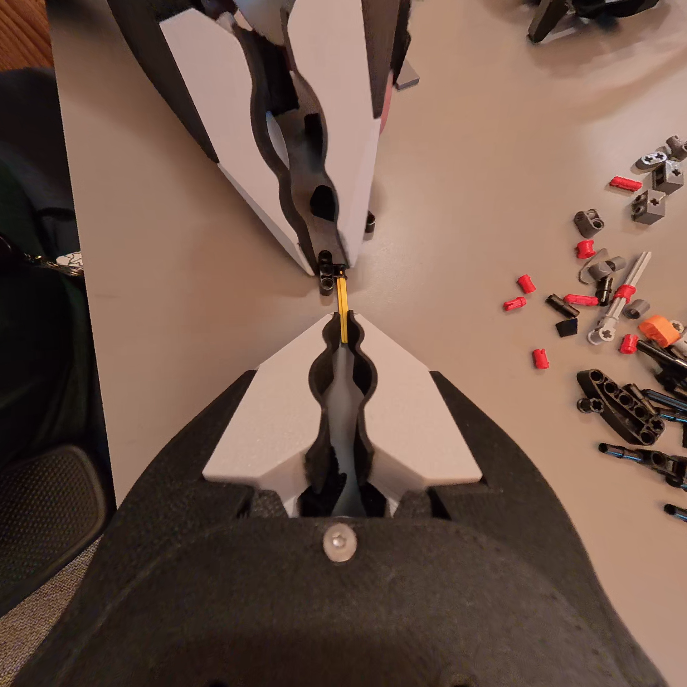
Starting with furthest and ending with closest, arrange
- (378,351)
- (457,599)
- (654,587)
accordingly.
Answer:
(654,587) → (378,351) → (457,599)

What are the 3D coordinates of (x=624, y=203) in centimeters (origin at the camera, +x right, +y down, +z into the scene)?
(16.7, -8.3, 17.1)

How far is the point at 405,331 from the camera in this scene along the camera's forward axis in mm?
154

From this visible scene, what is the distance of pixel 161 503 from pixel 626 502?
188 mm

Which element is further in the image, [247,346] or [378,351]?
[247,346]

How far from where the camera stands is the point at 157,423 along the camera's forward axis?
14.3 cm

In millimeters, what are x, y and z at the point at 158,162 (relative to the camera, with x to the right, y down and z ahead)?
(-116, -114, 181)

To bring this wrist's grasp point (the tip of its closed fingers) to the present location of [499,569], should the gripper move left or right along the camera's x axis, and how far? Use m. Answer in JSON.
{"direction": "right", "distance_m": 0.025}

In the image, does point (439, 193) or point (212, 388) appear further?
point (439, 193)

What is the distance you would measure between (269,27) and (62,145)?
276 mm

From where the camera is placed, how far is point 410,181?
177 mm

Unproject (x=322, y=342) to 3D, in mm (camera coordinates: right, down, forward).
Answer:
(-8, 0, 108)

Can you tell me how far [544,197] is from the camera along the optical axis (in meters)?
0.173

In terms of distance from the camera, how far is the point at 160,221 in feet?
0.561

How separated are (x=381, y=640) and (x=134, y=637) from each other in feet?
0.111

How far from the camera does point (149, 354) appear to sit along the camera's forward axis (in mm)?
152

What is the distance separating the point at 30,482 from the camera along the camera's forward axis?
188 mm

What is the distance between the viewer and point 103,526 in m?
0.189

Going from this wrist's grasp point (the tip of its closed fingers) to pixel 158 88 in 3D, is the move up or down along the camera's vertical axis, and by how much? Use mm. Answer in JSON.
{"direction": "up", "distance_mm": 78}

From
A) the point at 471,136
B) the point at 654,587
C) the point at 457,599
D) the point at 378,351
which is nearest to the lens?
the point at 457,599

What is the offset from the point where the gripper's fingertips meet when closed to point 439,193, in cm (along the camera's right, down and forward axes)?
(5.8, -7.6, 2.2)

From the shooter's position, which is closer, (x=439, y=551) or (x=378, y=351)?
(x=439, y=551)

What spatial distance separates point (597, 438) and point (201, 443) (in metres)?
0.174

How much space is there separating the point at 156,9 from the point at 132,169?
112 millimetres

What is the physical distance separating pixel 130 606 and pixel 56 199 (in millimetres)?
341

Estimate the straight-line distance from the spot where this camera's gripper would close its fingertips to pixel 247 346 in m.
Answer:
0.054

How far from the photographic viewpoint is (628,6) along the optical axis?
188 millimetres
